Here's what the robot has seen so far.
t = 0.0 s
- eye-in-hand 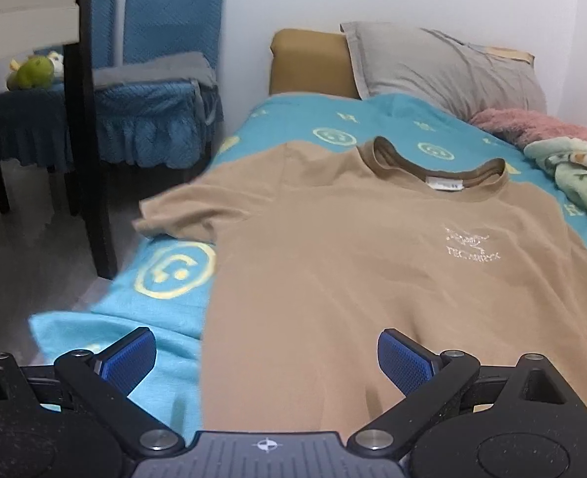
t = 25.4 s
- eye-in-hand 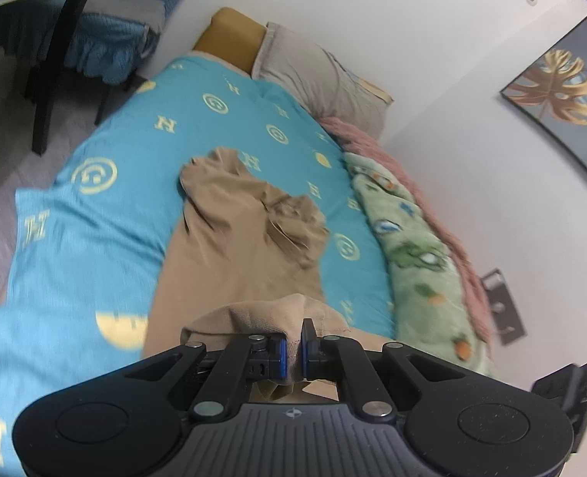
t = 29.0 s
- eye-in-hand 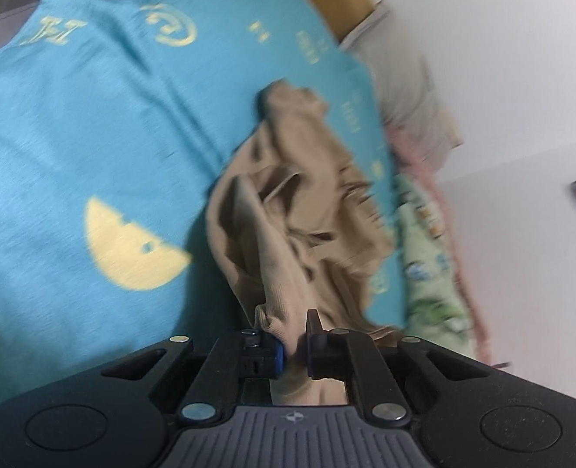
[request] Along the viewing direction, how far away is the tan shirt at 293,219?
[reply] approx. 28.9 centimetres
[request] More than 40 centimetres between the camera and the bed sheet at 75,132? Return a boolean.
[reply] false
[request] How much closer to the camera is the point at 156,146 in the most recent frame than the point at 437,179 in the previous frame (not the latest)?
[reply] 95.2 centimetres
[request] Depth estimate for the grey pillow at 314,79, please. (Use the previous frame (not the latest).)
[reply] approx. 101.5 centimetres
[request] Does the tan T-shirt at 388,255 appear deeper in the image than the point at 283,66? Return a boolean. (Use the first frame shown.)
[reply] false
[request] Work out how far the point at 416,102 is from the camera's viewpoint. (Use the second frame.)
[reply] approx. 131.3 centimetres
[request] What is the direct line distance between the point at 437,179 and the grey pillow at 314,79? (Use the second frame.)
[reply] approx. 67.8 centimetres
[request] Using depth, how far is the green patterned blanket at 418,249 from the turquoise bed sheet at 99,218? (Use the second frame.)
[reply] approx. 72.9 centimetres
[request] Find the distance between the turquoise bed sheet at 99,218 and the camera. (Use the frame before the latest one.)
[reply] approx. 29.3 centimetres
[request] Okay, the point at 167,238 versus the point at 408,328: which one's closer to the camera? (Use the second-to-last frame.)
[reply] the point at 167,238
